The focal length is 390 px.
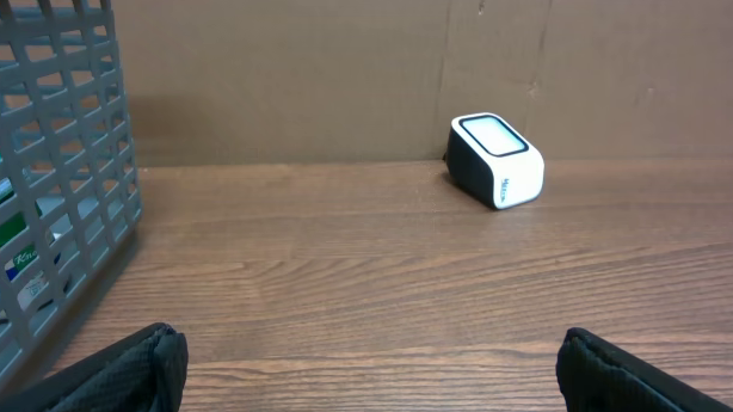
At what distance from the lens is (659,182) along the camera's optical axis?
58.0 cm

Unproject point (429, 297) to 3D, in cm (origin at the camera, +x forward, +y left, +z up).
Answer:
(35.6, -5.7, -8.4)

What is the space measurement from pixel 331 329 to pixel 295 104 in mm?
377

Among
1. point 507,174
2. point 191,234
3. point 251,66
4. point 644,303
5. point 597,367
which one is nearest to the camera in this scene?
point 597,367

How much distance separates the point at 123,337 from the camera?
1.014ft

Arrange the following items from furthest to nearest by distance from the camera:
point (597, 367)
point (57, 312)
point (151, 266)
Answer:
point (151, 266), point (57, 312), point (597, 367)

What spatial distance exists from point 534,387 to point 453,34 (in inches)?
18.40

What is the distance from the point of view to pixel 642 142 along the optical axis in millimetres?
659

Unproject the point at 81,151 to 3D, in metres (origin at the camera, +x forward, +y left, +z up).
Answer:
(0.290, 0.215, 0.042)

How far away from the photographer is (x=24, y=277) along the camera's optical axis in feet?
0.77

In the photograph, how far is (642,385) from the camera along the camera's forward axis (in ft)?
0.22

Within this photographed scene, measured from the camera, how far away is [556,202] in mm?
519

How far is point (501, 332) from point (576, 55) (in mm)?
466

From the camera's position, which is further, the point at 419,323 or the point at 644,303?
the point at 644,303

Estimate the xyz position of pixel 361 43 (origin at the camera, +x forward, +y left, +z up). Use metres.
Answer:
(0.553, 0.008, 0.231)

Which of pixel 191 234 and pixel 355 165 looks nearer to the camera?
pixel 191 234

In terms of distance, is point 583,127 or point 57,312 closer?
point 57,312

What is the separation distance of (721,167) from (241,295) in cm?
75.9

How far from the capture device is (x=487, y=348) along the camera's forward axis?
0.31 m

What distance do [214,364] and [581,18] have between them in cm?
63.5

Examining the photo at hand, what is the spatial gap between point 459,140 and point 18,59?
435mm

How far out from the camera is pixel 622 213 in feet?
1.63

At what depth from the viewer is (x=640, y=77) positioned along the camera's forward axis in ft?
1.98
